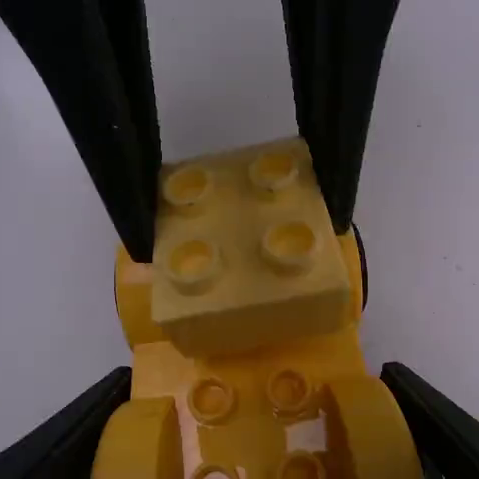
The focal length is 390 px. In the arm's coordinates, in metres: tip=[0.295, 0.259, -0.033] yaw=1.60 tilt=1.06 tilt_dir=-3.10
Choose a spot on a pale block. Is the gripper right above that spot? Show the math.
Pale block: at (242, 234)
Going straight down, the gripper lands at: (261, 387)
Gap right in the picture ≈ -0.002 m
Gap up in the picture ≈ 0.019 m
Picture right, in the arm's axes = (cos(yaw), sin(yaw)) = (cos(1.60), sin(1.60)) = (-0.029, 1.000)
Picture up, in the arm's axes = (-sin(yaw), cos(yaw)) = (-1.000, -0.029)
Move = gap right * picture right + gap up * picture up = -0.002 * (-0.029, 1.000) + 0.019 * (-1.000, -0.029) = (-0.019, -0.003) m
New position = tip + move = (0.295, 0.259) + (-0.019, -0.003) = (0.276, 0.256) m
Length of the move = sqrt((-0.019)^2 + (-0.003)^2) = 0.019 m
Lined up (within 0.02 m)? 0.019 < 0.02, so yes
